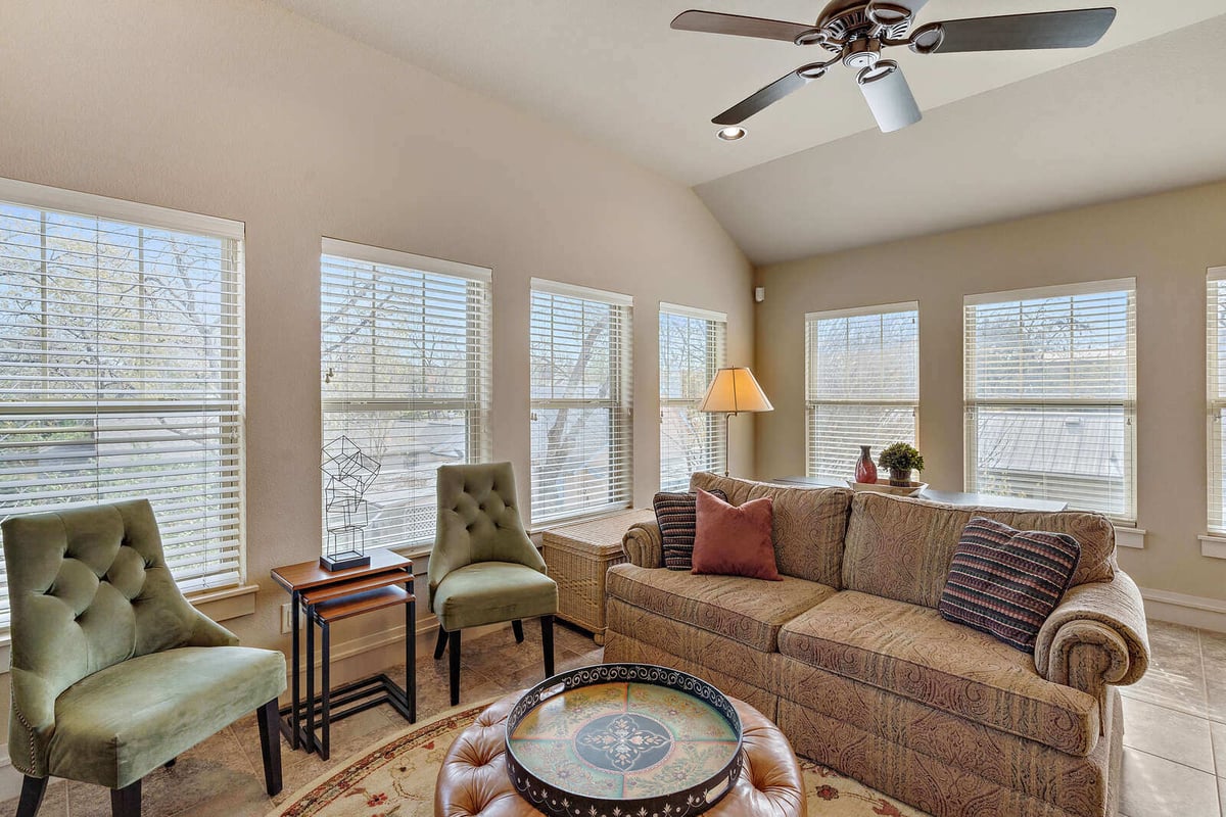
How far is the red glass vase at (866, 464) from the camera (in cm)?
397.9
